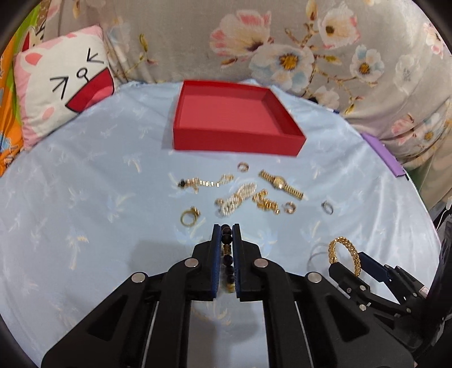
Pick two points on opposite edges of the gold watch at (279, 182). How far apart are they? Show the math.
Actual span ≈ 7.9 cm
Opposite edges: (262, 170), (301, 199)
Span in pixels = √((301 - 262)² + (199 - 170)²) = 49 px
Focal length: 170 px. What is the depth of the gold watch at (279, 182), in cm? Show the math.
Distance from the camera = focal length × actual span / span in pixels = 170 × 7.9 / 49 = 27.4 cm
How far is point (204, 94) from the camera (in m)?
0.435
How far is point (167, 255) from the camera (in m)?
0.167
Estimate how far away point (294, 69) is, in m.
0.467
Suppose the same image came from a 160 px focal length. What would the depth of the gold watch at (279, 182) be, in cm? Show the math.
Distance from the camera = focal length × actual span / span in pixels = 160 × 7.9 / 49 = 25.8 cm
